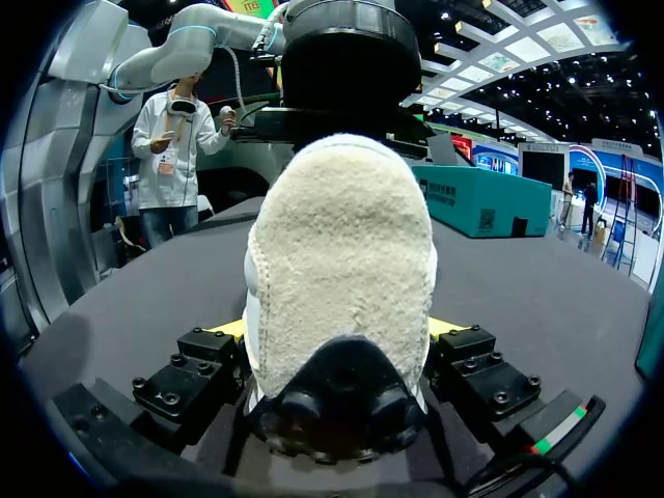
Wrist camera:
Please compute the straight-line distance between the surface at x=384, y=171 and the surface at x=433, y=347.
0.075 metres
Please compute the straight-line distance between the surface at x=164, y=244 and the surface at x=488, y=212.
0.644 metres
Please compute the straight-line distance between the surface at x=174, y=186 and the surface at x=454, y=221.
1.191 metres
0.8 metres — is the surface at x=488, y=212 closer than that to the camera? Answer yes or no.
yes
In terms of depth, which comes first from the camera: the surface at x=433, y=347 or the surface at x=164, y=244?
the surface at x=433, y=347
